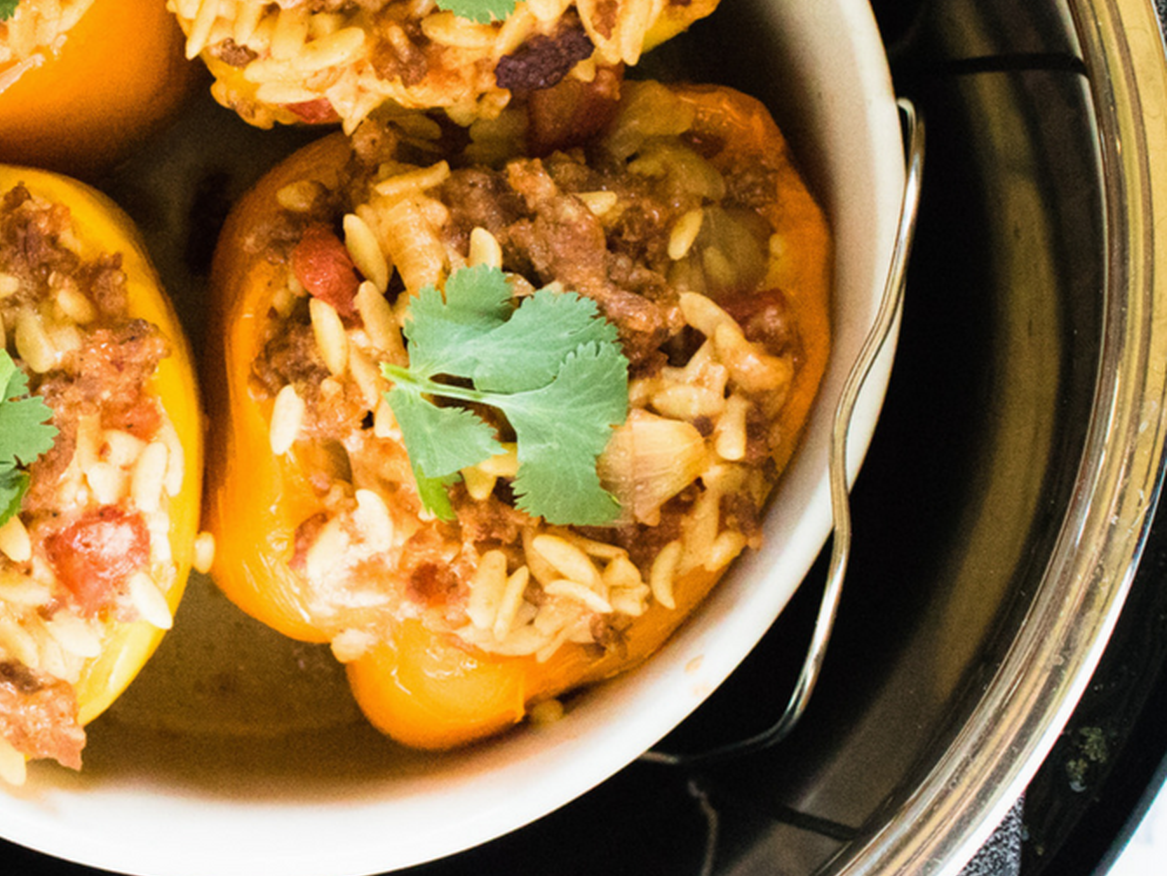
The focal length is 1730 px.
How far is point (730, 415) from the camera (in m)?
0.229
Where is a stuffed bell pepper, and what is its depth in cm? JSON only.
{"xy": [511, 396], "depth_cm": 22.1}
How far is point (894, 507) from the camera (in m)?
0.256
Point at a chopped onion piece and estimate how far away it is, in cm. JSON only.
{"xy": [652, 464], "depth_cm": 22.9}
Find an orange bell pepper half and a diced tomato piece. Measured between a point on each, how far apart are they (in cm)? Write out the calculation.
Orange bell pepper half: pixel (300, 479), depth: about 23.6 cm
Diced tomato piece: pixel (100, 556), depth: about 22.8 cm
Difference across the image: about 2.8 cm
Depth difference = 23.6 - 22.8 = 0.8 cm
Straight-line distance = sqrt(difference across the image^2 + depth difference^2) = sqrt(2.8^2 + 0.8^2) = 2.9 cm
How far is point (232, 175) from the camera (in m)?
0.285
